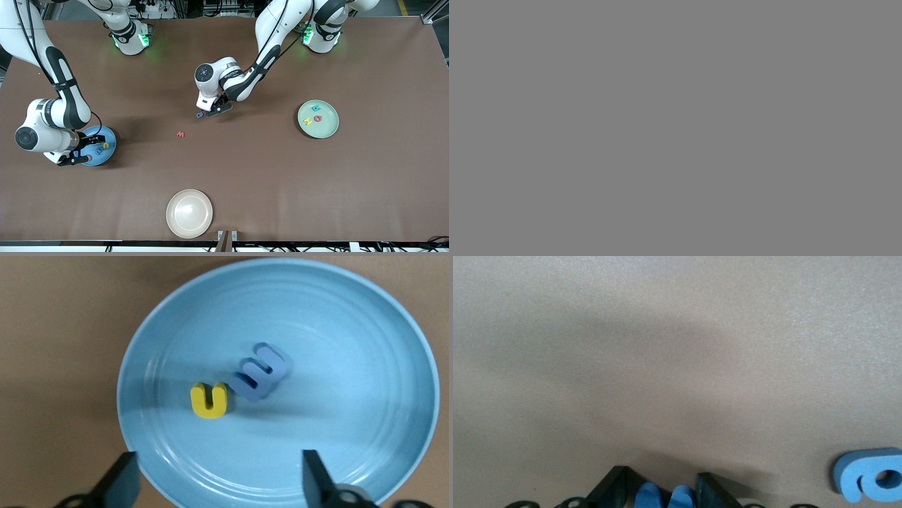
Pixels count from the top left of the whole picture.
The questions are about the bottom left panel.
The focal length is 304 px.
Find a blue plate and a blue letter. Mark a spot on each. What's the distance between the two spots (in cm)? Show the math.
Blue plate: at (364, 354), depth ≈ 18.8 cm
Blue letter: at (259, 371), depth ≈ 19.4 cm
Gap in the image plane ≈ 6.6 cm
Depth gap = 19.4 − 18.8 = 0.6 cm
Straight-line distance = √(gap in the image plane² + depth gap²) = √(6.6² + 0.6²) = 6.6 cm
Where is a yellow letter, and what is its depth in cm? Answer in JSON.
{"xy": [209, 412], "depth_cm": 20.1}
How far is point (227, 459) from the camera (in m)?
0.220
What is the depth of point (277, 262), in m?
0.154
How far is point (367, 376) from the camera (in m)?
0.193
